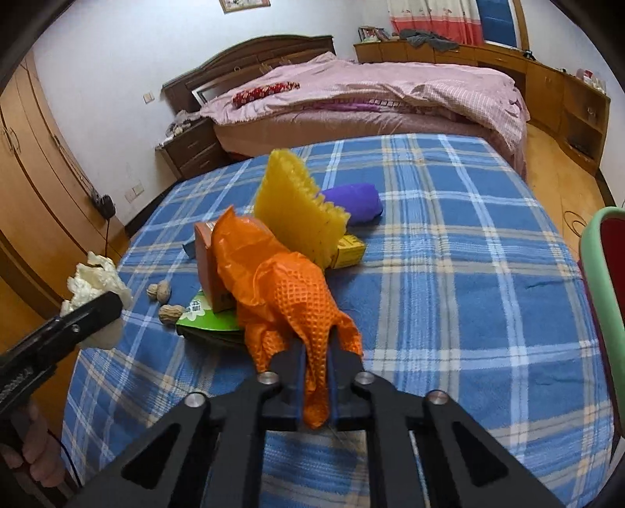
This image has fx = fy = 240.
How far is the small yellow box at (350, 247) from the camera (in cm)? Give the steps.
Real span ≈ 2.3 cm
Edges: (343, 267), (355, 236)
Span in pixels = √((355 − 343)² + (267 − 236)²) = 33 px
Depth = focal length × real span ÷ span in pixels = 240 × 2.3 ÷ 33 = 16.7 cm
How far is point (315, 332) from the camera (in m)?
0.10
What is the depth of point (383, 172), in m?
0.24
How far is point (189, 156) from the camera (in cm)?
146.9
